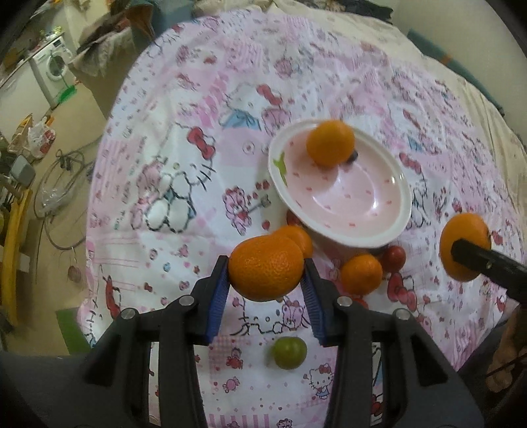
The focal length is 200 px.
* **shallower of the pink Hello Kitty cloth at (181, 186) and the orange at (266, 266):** The orange
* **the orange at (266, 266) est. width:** 1.6 in
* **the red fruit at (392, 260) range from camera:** 7.3 in
